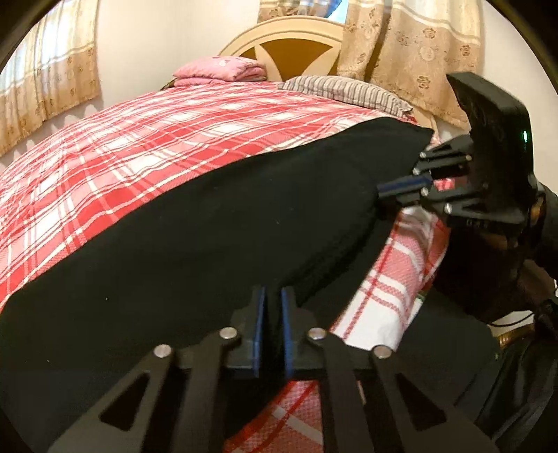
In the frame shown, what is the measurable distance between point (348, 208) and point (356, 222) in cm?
1.6

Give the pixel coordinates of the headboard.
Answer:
(296, 42)

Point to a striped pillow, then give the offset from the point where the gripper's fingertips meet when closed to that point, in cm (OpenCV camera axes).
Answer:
(345, 89), offset (31.8, -67.7, 58.9)

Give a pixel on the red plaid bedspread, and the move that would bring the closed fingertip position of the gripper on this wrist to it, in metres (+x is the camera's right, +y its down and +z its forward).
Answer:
(122, 139), offset (-0.303, -0.233, 0.188)

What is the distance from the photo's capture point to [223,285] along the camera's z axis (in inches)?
5.02

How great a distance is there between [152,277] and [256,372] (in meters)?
0.097

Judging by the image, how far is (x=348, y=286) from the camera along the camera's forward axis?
0.454ft

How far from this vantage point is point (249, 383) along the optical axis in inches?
3.48

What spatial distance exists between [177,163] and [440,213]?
0.970 ft

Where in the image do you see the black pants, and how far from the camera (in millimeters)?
(209, 223), 161 millimeters

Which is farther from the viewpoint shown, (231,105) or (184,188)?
(231,105)

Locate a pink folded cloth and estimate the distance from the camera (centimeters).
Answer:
[220, 71], 94.0 centimeters

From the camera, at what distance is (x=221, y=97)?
609 millimetres

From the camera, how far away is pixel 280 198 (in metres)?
0.184

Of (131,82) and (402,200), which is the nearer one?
(402,200)

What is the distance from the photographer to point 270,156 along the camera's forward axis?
24.1 centimetres

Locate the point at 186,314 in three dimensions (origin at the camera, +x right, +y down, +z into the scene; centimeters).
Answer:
(-5.0, 4.5, 11.1)

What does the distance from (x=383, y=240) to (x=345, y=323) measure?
0.087m

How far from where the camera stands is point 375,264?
0.154 meters

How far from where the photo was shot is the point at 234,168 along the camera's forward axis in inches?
8.55

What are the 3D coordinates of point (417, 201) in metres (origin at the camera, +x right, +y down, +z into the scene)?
(0.135, -0.034, 0.163)

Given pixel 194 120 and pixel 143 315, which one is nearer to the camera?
pixel 143 315
